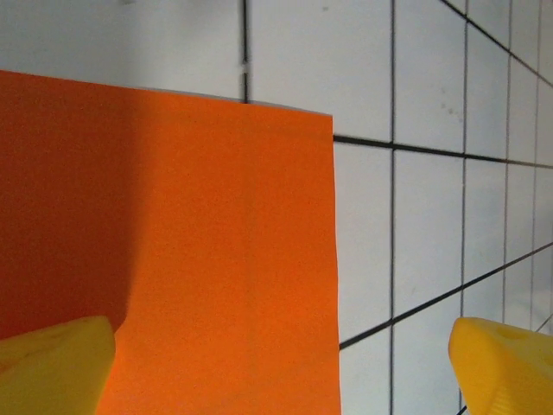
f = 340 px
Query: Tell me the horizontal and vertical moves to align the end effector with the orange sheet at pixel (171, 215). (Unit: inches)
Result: Left 1.3 in, then up 0.9 in
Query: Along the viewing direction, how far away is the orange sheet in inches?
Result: ~4.2 in
